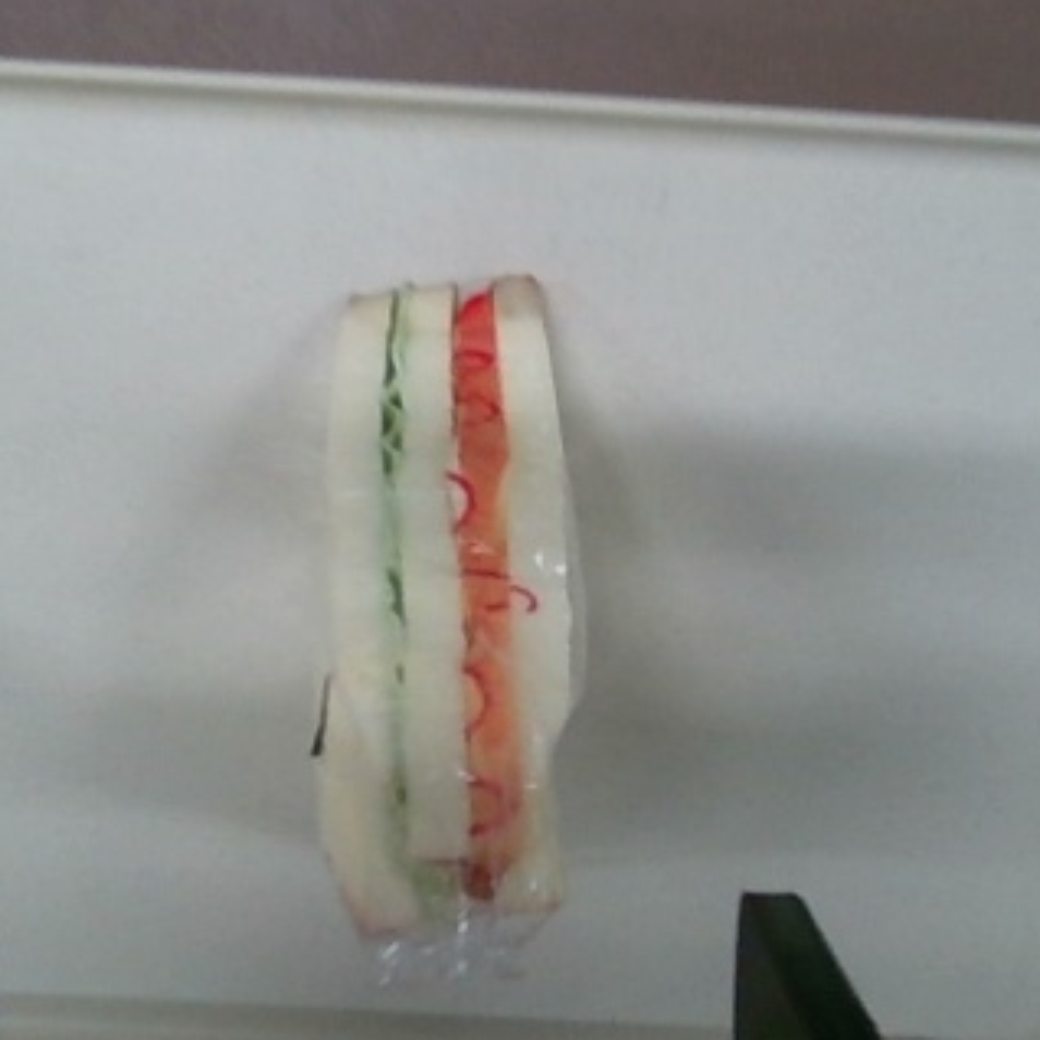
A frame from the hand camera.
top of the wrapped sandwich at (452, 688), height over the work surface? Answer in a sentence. Its top is 0.102m up.
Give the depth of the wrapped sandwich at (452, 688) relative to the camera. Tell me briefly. Roughly 0.246m.
